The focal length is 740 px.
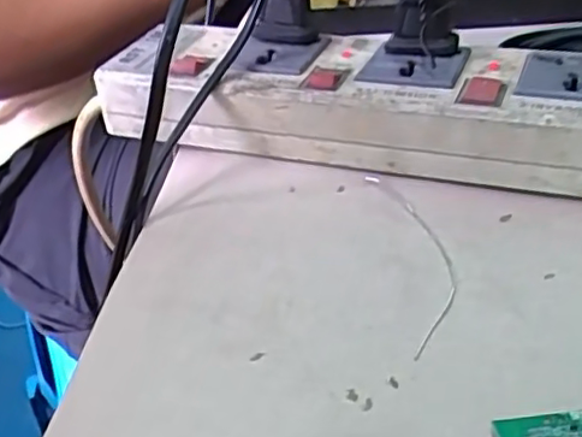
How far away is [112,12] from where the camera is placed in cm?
47.1

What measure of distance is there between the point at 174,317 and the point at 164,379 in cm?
2.6

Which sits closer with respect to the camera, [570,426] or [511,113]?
[570,426]

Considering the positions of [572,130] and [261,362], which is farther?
[572,130]

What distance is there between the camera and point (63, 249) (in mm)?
525

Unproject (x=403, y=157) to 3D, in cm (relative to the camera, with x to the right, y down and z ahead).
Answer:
(4.0, -2.2, 26.2)

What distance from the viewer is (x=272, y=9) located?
0.986 feet

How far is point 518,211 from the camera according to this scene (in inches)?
9.73

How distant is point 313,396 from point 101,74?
0.558ft

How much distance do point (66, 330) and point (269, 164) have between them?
335mm

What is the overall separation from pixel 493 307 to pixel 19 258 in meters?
0.436

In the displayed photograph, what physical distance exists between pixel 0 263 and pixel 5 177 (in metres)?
0.068

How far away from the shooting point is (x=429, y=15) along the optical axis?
0.882 feet

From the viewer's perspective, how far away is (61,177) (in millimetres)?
509

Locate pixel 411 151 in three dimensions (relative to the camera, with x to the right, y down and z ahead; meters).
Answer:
(0.042, -0.024, 0.259)

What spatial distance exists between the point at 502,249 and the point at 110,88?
165 millimetres

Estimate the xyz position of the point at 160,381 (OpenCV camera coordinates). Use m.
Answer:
(-0.035, 0.044, 0.198)

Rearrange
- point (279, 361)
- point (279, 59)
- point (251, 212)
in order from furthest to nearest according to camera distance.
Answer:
point (279, 59), point (251, 212), point (279, 361)

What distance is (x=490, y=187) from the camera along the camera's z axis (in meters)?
0.255

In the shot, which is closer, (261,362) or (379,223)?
(261,362)

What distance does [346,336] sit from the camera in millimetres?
204

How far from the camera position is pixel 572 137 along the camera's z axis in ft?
0.774

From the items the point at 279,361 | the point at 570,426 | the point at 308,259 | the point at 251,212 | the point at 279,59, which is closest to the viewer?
the point at 570,426
